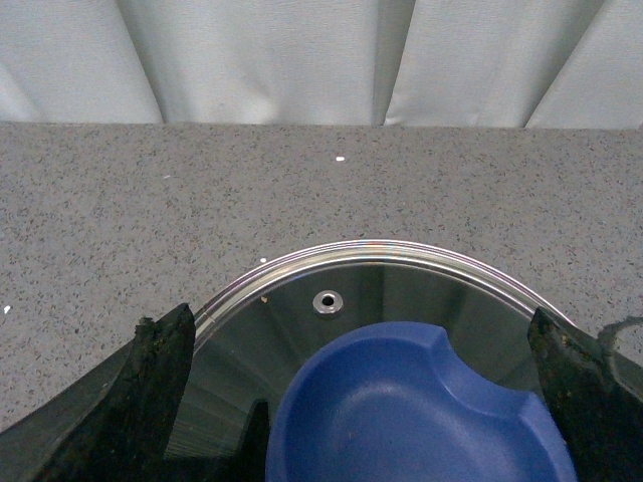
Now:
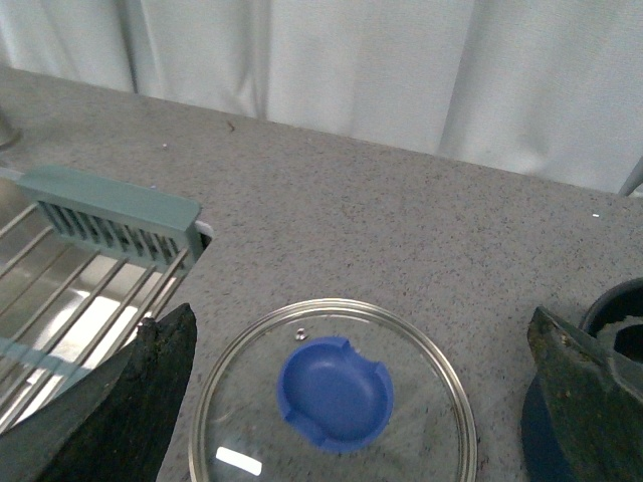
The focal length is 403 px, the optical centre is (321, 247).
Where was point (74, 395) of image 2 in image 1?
on the gripper
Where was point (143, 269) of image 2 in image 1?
out of view
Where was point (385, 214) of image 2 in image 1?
[74, 221]
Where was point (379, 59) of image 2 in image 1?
[0, 11]
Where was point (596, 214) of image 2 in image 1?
[341, 157]
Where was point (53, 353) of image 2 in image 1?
out of view
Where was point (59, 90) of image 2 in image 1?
out of view
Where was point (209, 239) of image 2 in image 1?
out of view
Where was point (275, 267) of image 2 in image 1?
out of view
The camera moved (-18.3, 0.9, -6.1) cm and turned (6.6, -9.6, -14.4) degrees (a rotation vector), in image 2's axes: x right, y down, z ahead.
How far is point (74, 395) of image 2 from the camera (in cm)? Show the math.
Same point in image 1: it moves with the camera, so can't triangulate
Estimated depth: about 6.8 cm
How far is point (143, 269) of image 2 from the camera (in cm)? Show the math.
Same point in image 1: out of view, so can't triangulate
Estimated depth: about 40.5 cm
